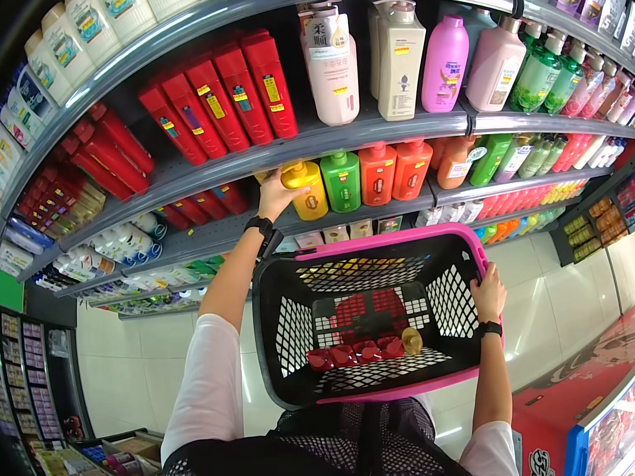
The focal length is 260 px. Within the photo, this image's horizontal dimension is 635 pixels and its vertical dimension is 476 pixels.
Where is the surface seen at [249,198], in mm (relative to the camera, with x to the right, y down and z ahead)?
(-221, -129, 810)

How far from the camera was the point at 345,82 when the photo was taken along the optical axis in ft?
1.098

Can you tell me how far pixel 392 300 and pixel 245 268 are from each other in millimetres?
678

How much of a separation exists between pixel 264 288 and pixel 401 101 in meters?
0.490

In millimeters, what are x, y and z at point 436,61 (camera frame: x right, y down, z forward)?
(209, -333, 356)

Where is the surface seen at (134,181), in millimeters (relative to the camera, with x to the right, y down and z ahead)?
(-400, -122, 441)

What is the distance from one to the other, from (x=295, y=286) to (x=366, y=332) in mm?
357

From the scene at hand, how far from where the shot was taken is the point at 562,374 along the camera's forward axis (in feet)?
2.527

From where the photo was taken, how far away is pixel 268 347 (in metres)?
0.560

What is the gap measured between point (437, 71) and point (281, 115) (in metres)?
0.301

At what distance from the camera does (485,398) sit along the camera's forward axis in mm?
307

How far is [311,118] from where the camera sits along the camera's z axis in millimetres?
429

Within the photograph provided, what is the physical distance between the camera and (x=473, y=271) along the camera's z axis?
552mm

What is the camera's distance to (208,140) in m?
0.405

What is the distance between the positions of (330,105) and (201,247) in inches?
25.26

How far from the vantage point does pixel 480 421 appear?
0.916ft

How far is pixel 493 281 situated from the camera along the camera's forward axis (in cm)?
46.6
